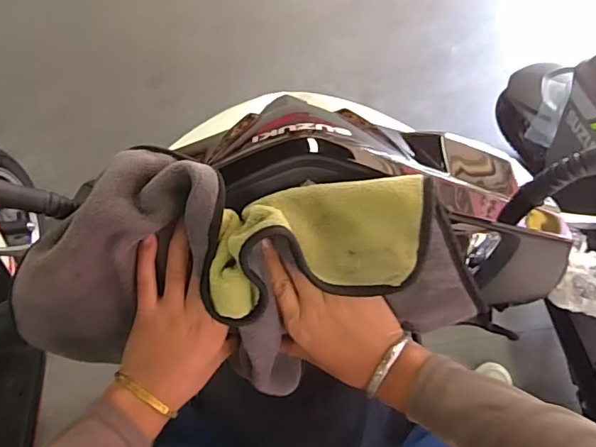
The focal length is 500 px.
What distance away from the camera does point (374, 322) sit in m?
0.410

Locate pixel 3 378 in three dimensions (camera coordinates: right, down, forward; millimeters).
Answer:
(-660, 347, 1112)

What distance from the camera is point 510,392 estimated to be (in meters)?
0.363

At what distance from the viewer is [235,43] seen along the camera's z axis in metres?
1.834

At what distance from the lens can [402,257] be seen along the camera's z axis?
390mm

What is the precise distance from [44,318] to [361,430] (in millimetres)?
790

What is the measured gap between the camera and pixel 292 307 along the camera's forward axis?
0.405 m

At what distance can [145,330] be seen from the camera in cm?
39.4

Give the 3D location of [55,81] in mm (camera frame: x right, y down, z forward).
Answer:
(-903, -530, 1856)

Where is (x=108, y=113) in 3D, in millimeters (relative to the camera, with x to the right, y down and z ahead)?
(-704, -407, 1859)

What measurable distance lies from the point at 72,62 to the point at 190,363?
70.52 inches

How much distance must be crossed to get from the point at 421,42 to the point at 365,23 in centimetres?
21.7

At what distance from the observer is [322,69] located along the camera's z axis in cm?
179.8

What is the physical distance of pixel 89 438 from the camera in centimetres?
35.4

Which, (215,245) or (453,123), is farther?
(453,123)

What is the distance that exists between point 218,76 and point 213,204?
61.84 inches

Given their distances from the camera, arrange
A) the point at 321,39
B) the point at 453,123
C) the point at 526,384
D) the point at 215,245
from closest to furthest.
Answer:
1. the point at 215,245
2. the point at 526,384
3. the point at 453,123
4. the point at 321,39

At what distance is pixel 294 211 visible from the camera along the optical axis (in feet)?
1.266

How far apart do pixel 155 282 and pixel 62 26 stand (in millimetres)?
1848

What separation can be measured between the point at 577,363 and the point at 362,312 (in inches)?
36.92

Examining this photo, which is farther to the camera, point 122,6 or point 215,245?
point 122,6

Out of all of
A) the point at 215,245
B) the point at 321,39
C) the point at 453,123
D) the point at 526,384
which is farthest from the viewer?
the point at 321,39

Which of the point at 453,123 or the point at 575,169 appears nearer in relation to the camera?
the point at 575,169
